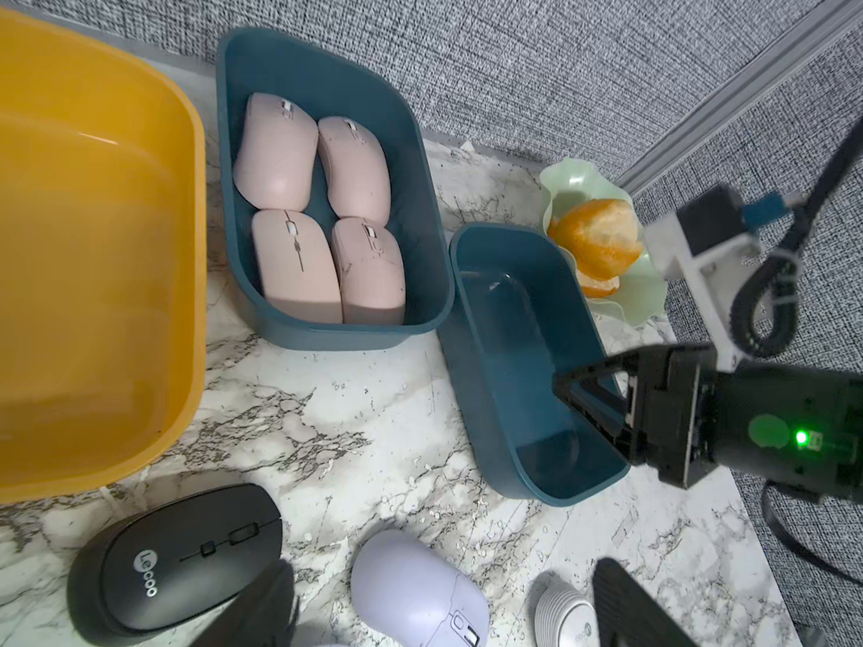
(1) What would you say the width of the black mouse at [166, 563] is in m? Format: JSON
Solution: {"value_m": 0.055}
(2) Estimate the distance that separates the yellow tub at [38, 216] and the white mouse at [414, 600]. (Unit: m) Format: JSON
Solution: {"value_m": 0.315}
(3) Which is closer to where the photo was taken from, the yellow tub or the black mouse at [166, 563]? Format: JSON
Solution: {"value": "black mouse"}
